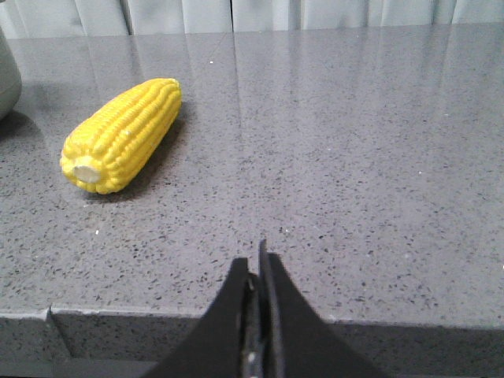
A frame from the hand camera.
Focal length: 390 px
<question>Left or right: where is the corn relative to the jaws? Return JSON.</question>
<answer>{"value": "left"}</answer>
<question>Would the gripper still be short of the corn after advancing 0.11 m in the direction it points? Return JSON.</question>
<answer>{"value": true}</answer>
